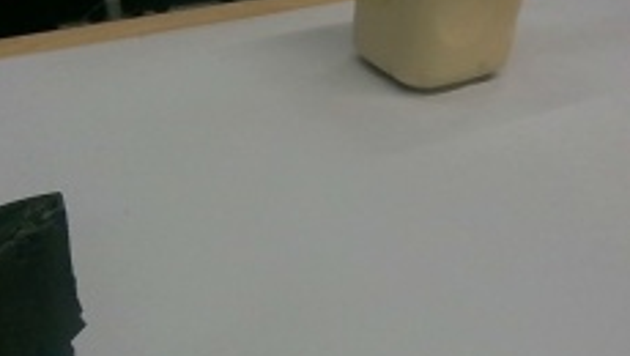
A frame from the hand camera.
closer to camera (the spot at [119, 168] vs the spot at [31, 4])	The spot at [119, 168]
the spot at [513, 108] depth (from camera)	13.8 in
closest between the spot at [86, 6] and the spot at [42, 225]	The spot at [42, 225]
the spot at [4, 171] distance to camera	11.5 in
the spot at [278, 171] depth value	11.5 in
